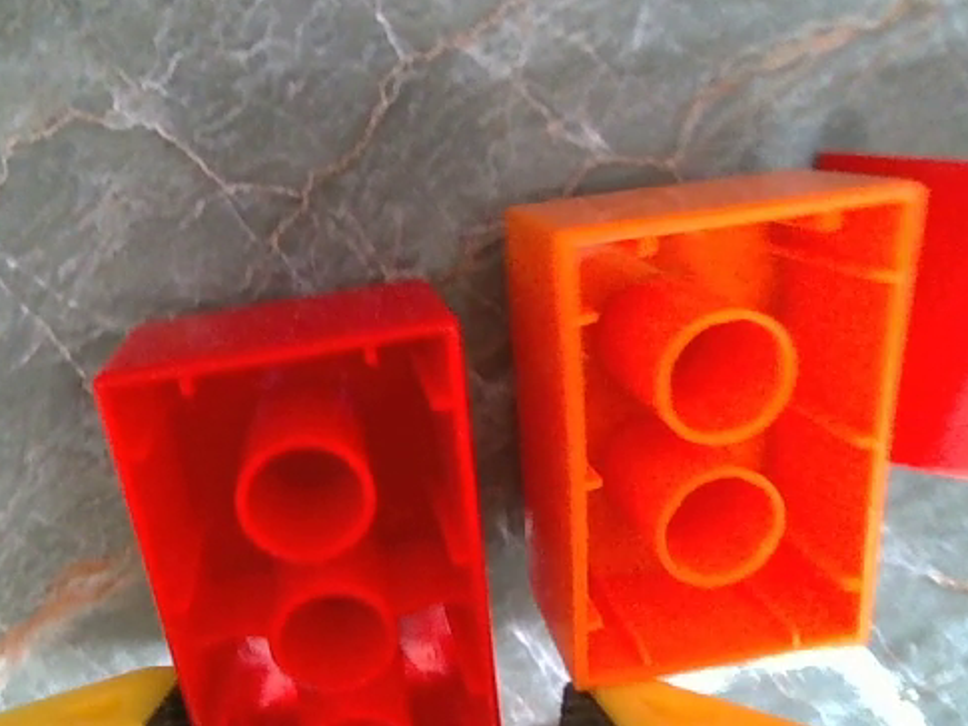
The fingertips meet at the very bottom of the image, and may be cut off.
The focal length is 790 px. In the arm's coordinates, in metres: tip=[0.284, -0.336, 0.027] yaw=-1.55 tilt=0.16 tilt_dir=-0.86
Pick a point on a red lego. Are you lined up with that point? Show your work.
Red lego: pixel (290, 435)
Going straight down, the gripper lands at: (381, 703)
Offset right in the image ≈ -0.009 m
Offset up in the image ≈ 0.039 m
Image right, in the arm's axes = (cos(yaw), sin(yaw)) = (cos(-1.55), sin(-1.55)) = (0.021, -1.000)
Image up, in the arm's axes = (-sin(yaw), cos(yaw)) = (1.000, 0.021)
Move = offset right * image right + offset up * image up = -0.009 * (0.021, -1.000) + 0.039 * (1.000, 0.021) = (0.039, 0.010) m
New position = tip + move = (0.284, -0.336) + (0.039, 0.010) = (0.323, -0.326) m
Length of the move = sqrt(0.039^2 + 0.010^2) = 0.040 m
Lined up (within 0.02 m)? 0.040 >= 0.02, so no
